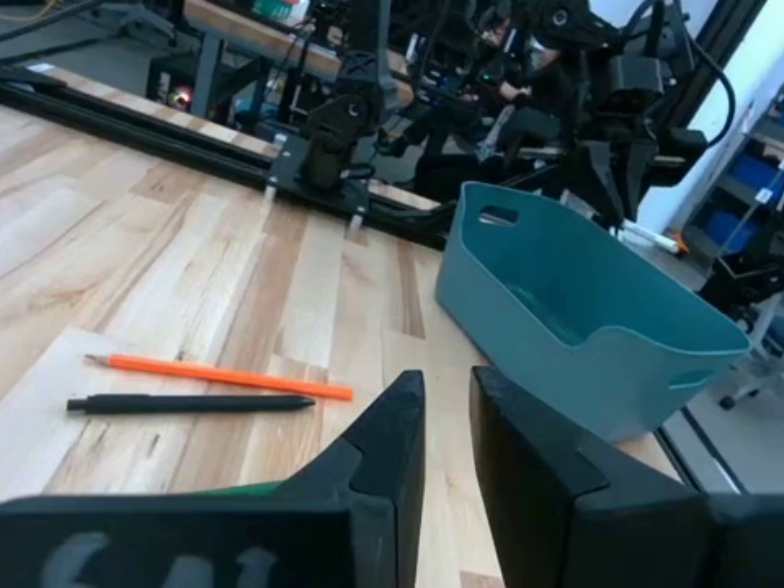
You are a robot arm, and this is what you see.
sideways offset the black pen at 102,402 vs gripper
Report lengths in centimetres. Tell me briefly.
17.7 cm to the left, more or less.
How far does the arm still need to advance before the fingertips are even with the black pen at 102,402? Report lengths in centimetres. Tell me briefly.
The black pen at 102,402: 16.3 cm.
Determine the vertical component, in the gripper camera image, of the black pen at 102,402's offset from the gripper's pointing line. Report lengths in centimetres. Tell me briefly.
A correction of 10.2 cm down.
